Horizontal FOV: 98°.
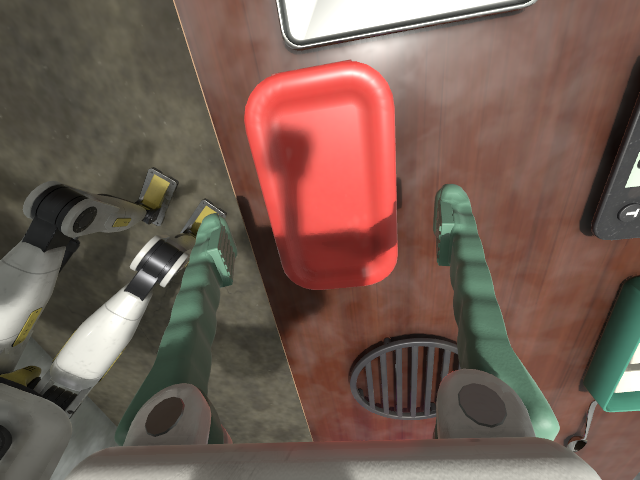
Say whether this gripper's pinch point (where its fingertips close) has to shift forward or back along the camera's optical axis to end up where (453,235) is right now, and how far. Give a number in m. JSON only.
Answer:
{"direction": "back", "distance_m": 0.047}

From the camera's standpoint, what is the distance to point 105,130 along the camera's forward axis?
0.97 m

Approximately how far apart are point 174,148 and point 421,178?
0.99 meters

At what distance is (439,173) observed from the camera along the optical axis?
26.0 cm

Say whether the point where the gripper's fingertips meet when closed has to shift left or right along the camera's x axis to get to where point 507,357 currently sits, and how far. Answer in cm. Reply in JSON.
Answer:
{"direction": "right", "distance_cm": 4.3}

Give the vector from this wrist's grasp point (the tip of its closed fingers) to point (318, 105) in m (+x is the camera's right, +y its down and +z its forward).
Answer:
(-0.007, -0.074, 0.002)

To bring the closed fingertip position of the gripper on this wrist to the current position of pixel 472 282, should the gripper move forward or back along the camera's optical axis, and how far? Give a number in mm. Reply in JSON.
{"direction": "back", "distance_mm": 79}

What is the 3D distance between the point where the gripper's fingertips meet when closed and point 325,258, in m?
0.07

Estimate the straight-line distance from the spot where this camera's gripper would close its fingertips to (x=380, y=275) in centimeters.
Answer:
8.8

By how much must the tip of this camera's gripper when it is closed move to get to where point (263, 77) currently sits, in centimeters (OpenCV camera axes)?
(-5.2, -12.1, 5.1)

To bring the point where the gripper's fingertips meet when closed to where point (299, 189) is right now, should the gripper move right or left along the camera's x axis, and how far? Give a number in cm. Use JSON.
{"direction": "left", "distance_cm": 2.1}

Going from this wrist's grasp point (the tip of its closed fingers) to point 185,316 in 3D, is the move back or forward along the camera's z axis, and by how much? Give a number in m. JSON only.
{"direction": "back", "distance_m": 0.070}

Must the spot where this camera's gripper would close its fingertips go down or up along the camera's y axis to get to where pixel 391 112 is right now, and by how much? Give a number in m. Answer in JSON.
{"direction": "up", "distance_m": 0.068}

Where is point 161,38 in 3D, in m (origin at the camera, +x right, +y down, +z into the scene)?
(-0.473, -0.601, 0.834)

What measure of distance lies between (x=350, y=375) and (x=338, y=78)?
0.39 meters

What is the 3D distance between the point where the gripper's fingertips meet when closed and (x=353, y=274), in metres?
0.08

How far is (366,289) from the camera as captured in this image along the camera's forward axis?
0.33 metres

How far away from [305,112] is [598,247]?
33.2 cm

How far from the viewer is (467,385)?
0.07 m

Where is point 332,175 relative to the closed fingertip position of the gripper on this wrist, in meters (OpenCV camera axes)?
(0.003, -0.035, 0.024)
